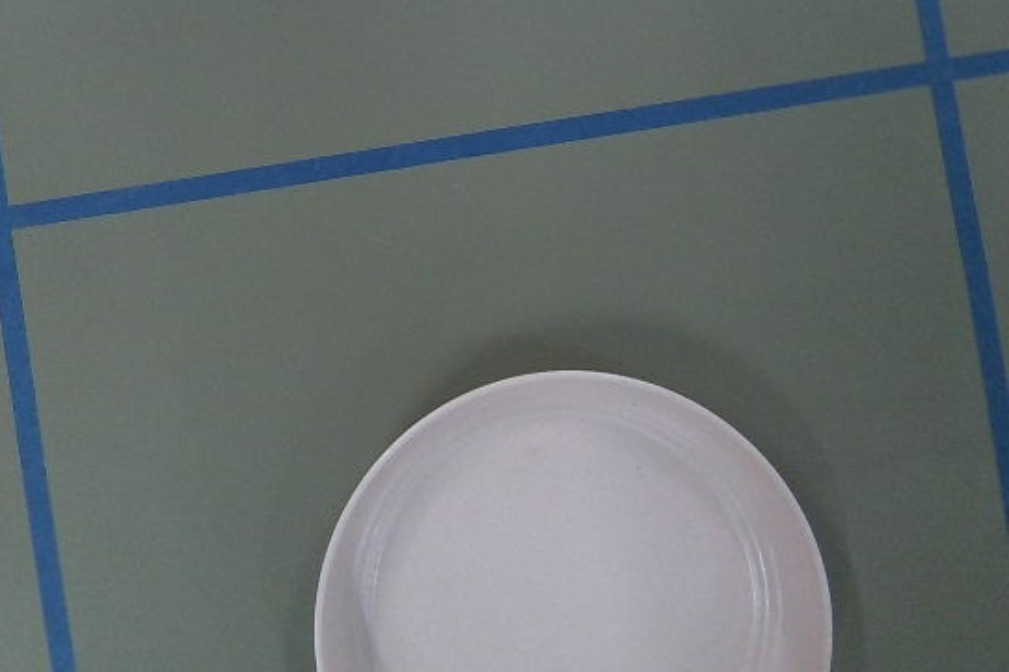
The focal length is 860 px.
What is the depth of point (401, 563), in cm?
35.2
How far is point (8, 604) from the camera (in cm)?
35.9
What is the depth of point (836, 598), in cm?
35.6
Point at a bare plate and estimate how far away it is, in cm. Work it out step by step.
Location: (572, 542)
Edges: (339, 521), (807, 521)
Size in pixels = 807 - 339 = 468 px
Physical size ≈ 17.9 cm
Depth = focal length × physical size / size in pixels = 860 × 17.9 / 468 = 32.9 cm
